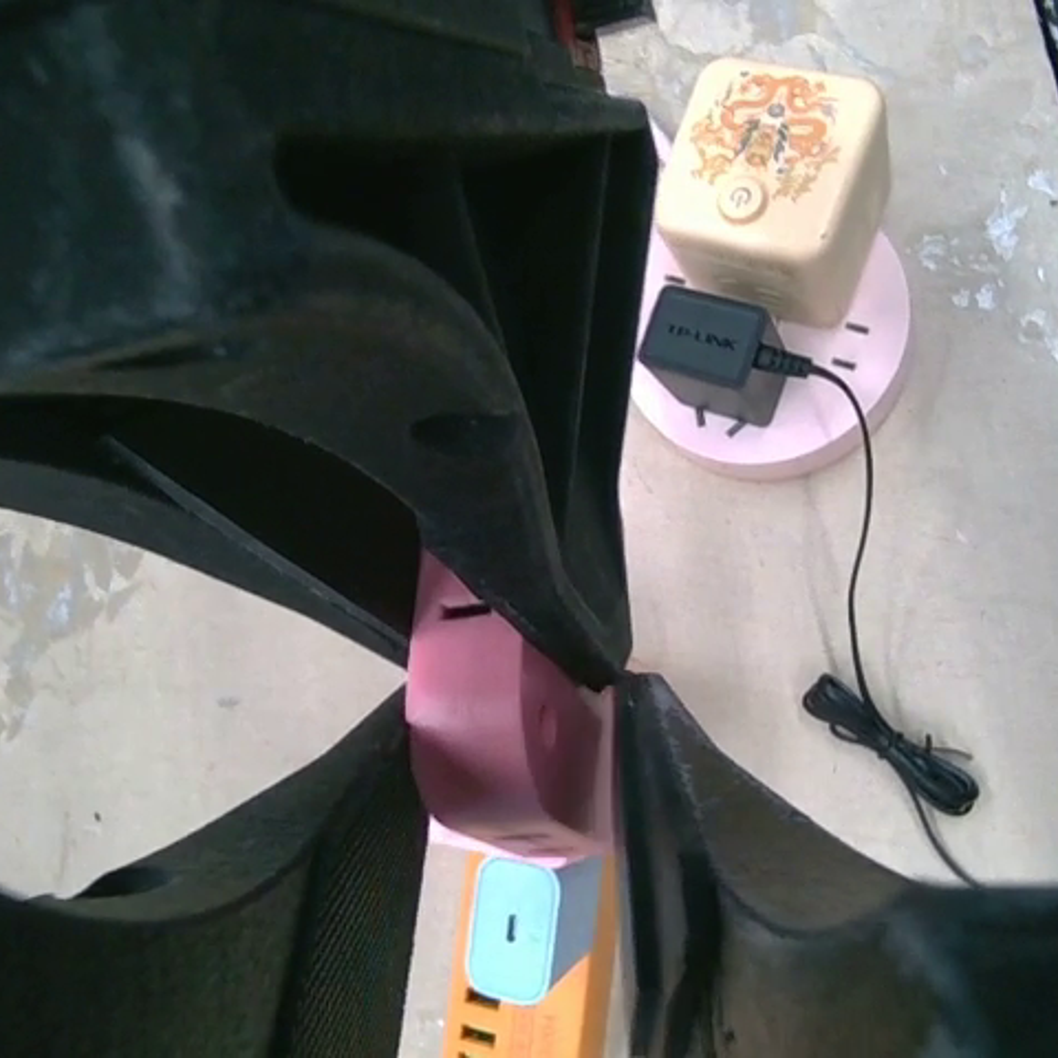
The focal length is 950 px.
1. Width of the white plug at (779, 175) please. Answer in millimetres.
67 mm
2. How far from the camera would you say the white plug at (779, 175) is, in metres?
0.268 m
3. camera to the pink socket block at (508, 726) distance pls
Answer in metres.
0.121 m
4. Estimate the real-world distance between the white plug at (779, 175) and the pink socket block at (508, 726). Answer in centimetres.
20.4 cm
